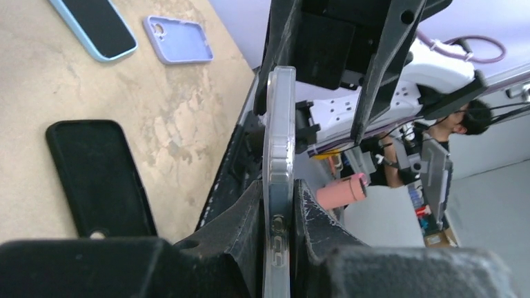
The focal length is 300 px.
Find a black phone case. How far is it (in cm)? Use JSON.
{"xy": [88, 145], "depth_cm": 29.8}
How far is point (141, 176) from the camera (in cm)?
34.9
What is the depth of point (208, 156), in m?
0.479
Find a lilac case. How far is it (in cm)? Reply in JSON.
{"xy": [177, 37], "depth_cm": 50.2}
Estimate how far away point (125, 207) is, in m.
0.312
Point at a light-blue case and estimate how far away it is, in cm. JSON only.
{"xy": [55, 3], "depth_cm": 31.3}
